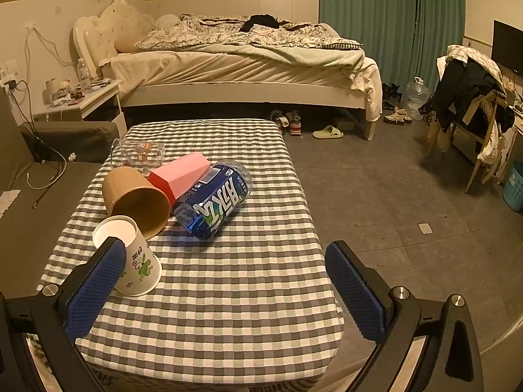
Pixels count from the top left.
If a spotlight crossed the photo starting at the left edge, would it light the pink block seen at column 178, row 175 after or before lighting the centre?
before
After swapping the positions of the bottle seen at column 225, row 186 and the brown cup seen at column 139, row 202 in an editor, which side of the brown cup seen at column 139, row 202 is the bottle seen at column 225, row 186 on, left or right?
left
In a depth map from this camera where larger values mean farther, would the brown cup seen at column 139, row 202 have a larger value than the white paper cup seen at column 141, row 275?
yes
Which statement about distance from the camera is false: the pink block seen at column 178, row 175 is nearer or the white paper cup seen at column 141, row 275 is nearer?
the pink block is nearer
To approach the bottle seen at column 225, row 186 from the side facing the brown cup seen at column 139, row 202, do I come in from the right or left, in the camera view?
left
